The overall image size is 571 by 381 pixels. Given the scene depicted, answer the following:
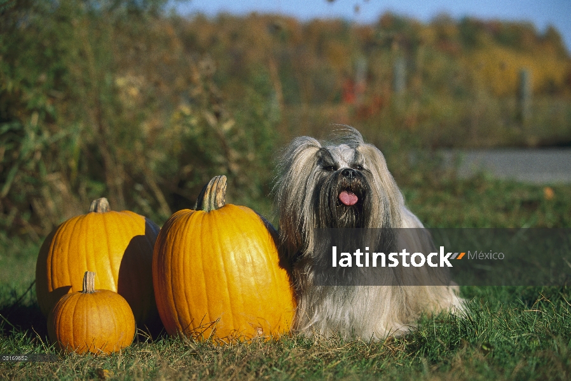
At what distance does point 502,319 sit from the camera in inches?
115

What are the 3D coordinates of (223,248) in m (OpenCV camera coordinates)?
(-0.33, 0.31, 2.84)

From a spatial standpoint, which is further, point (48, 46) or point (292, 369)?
point (48, 46)

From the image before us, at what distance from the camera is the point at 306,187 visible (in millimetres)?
2781

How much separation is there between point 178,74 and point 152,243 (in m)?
3.74

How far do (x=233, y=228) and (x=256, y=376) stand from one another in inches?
31.3

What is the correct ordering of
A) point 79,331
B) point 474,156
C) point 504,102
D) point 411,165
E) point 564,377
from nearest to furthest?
1. point 564,377
2. point 79,331
3. point 411,165
4. point 474,156
5. point 504,102

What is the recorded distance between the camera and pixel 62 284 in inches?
124

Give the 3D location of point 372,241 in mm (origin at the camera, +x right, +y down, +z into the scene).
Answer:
(457, 268, 2807)

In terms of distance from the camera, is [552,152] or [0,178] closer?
[0,178]

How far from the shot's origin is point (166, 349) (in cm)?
285

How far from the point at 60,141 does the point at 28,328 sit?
274cm

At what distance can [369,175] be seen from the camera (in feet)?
8.98

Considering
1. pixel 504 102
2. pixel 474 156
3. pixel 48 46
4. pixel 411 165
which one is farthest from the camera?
pixel 504 102

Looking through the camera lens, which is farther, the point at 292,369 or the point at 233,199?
the point at 233,199

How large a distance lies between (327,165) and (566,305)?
5.81 ft

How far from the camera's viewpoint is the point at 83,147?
582 cm

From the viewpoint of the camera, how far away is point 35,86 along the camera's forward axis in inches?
214

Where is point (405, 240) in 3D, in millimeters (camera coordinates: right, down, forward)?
(699, 293, 3115)

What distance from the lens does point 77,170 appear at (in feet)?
19.9

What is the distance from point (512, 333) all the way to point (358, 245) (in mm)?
898

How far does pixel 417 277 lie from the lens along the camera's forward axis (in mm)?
3232

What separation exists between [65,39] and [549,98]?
1862 cm
